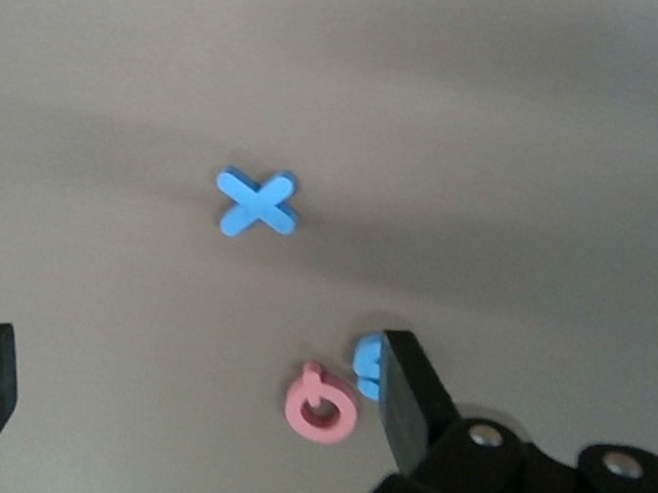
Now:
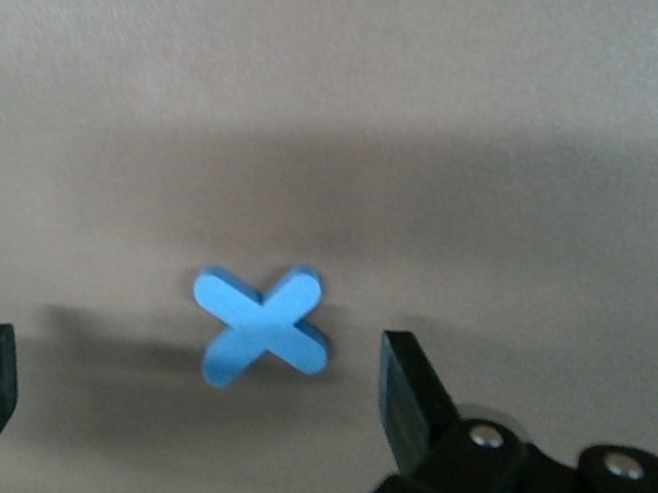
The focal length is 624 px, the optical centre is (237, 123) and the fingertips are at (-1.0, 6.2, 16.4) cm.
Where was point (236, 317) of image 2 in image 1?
[241, 198]
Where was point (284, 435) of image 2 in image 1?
[268, 266]
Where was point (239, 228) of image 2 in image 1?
[247, 145]
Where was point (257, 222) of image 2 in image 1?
[258, 141]
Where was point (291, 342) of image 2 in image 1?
[273, 215]
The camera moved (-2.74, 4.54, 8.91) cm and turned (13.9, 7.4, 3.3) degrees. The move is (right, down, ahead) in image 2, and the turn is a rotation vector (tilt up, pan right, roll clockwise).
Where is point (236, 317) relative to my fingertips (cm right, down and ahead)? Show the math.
In image 1: (241, 198)
Lens distortion: small
With the camera's turn undone = (241, 198) rotated by (-13.9, -7.4, -3.3) degrees = (167, 363)
Parallax in x = 167 − 236 = -69 px
Pixels from centre = 167 − 237 = -70 px
Depth = (focal length × move right − pixels from centre × move ahead) / parallax = (624 × (-2.74) − (-70) × 8.91) / (-69) = (-1709.76 − (-623.7)) / (-69) = -1086.06 / (-69) = 15.7 cm
Right of the camera = (x − centre x) × depth / focal length = (236 − 237) × 15.7 / 624 = 0.0 cm
Down from the camera = (y − centre y) × depth / focal length = (317 − 123) × 15.7 / 624 = 4.9 cm
From the fingertips = (right, down, depth) − fingertips = (0.0, 4.9, 15.7) − (-1.0, 6.2, 16.4) = (1.0, -1.3, -0.7) cm
Between the fingers? maybe
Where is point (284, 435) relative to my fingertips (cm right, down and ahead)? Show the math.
In image 1: (268, 266)
Lens distortion: small
With the camera's turn undone = (268, 266) rotated by (-13.9, -7.4, -3.3) degrees = (200, 439)
Parallax in x = 200 − 284 = -84 px
Pixels from centre = 200 − 237 = -37 px
Depth = (focal length × move right − pixels from centre × move ahead) / parallax = (624 × (-2.74) − (-37) × 8.91) / (-84) = (-1709.76 − (-329.67)) / (-84) = -1380.09 / (-84) = 16.4 cm
Right of the camera = (x − centre x) × depth / focal length = (284 − 237) × 16.4 / 624 = 1.2 cm
Down from the camera = (y − centre y) × depth / focal length = (435 − 123) × 16.4 / 624 = 8.2 cm
From the fingertips = (right, down, depth) − fingertips = (1.2, 8.2, 16.4) − (-1.0, 6.2, 16.4) = (2.2, 2.0, 0.0) cm
Between the fingers? no
